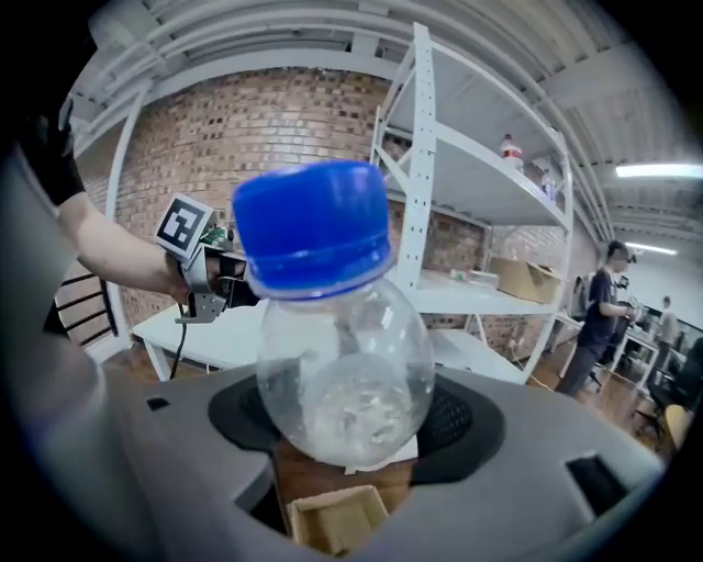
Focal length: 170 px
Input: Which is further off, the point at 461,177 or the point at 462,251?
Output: Comparing the point at 461,177 with the point at 462,251, the object at greater depth is the point at 462,251.
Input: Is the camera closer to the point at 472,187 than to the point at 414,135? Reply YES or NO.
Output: NO
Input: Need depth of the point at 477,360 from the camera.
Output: Seen from the camera, the point at 477,360 lies at a depth of 737 mm.
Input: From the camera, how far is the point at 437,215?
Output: Seen from the camera, the point at 437,215 lies at a depth of 969 mm.
